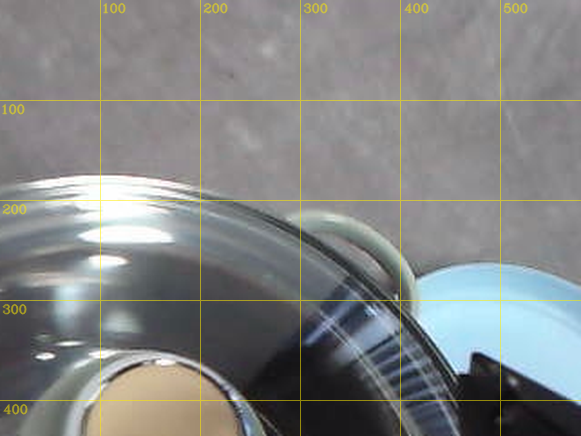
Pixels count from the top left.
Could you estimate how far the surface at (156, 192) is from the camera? 30.9 centimeters
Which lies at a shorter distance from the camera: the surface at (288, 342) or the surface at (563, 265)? the surface at (288, 342)
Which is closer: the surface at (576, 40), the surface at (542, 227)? the surface at (542, 227)
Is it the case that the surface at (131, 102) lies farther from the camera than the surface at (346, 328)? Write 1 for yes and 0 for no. 1
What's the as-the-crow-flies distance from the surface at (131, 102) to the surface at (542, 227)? 27.6 centimeters
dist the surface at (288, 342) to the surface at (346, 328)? 2.5 centimeters
